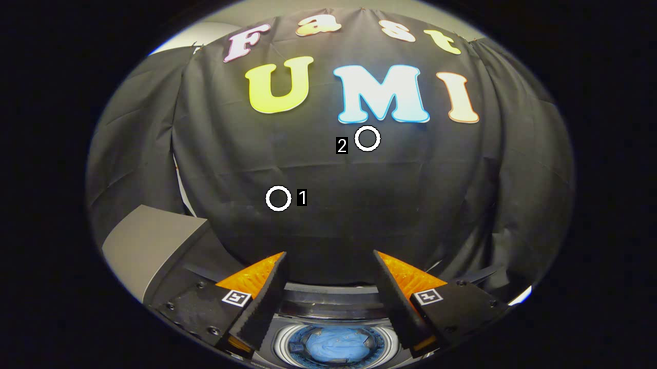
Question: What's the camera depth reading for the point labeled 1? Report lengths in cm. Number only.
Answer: 74.4

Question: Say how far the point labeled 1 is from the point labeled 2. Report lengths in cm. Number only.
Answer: 48.6

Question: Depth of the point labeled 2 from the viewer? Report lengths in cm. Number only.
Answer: 59.8

